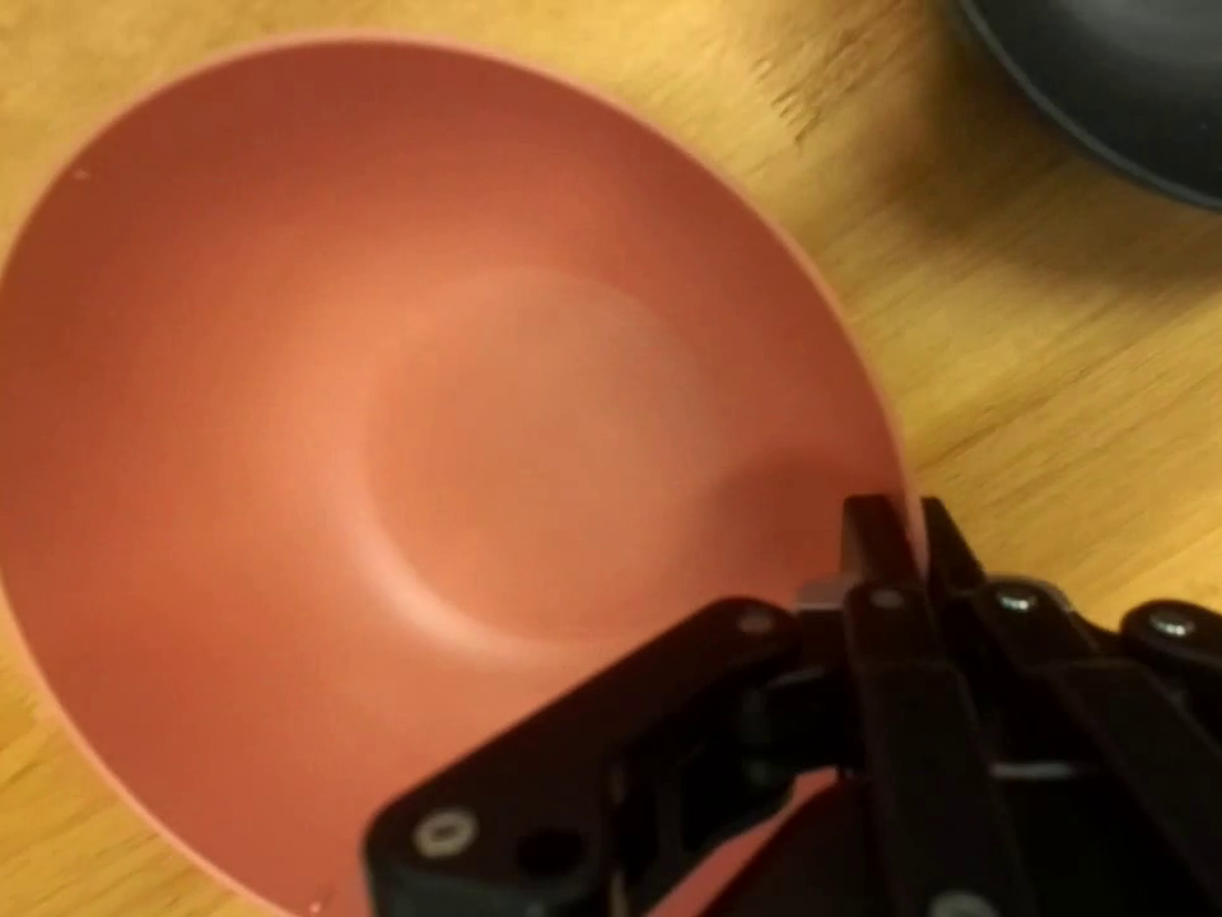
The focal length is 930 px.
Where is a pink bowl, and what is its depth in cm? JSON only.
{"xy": [430, 405], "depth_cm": 23.4}
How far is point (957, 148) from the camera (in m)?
0.232
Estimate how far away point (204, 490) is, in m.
0.216
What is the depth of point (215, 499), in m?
0.218
